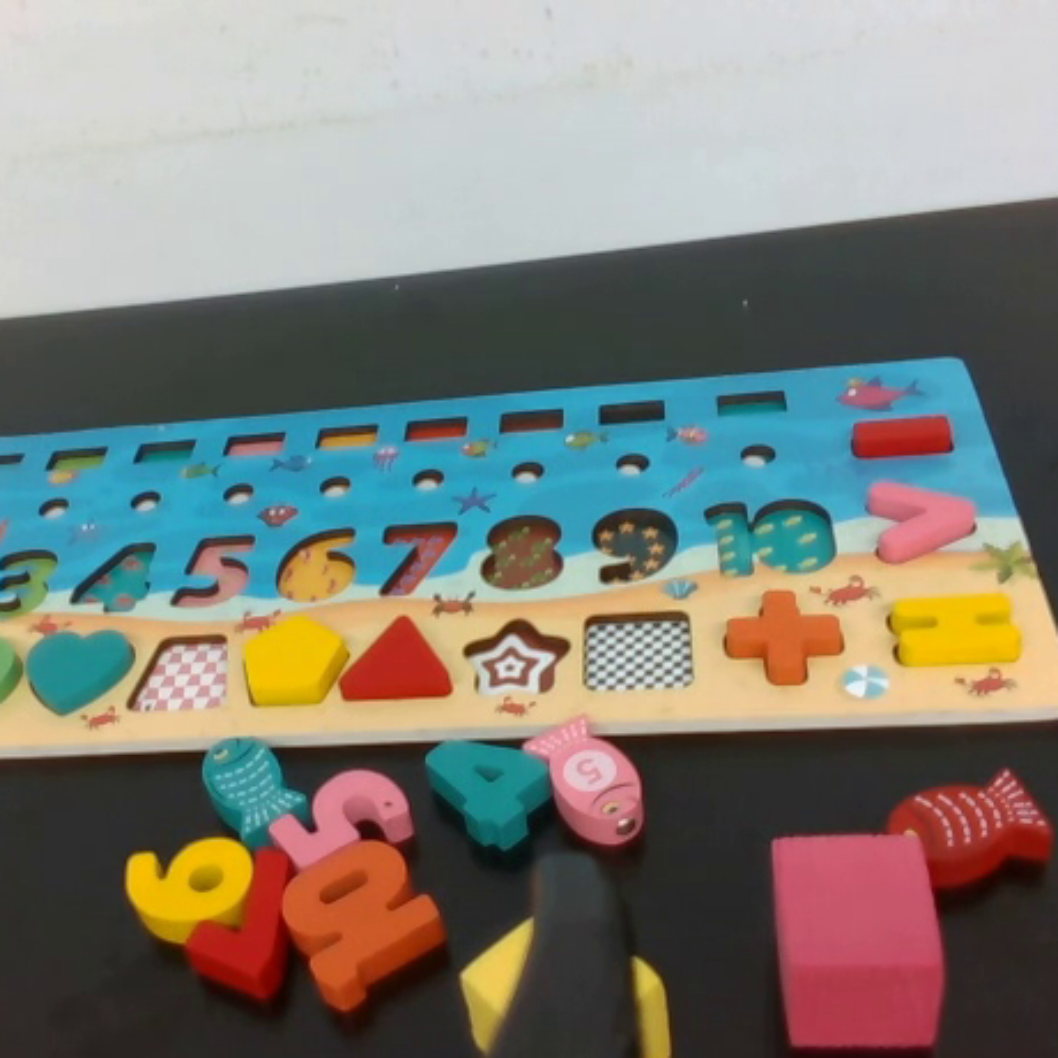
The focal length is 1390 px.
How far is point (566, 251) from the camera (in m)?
0.568
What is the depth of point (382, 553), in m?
0.427
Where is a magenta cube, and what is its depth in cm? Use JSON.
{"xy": [856, 939], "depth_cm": 28.1}
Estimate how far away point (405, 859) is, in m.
0.353
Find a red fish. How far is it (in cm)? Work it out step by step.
Pixel: (969, 829)
Opposite edges: (957, 785), (983, 876)
Size in pixels = sqrt((983 - 957)^2 + (876 - 785)^2) = 95 px
Physical size ≈ 2.1 cm
Depth = focal length * physical size / size in pixels = 1390 * 2.1 / 95 = 30.7 cm
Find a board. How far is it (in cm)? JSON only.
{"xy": [1033, 670], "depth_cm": 36.0}
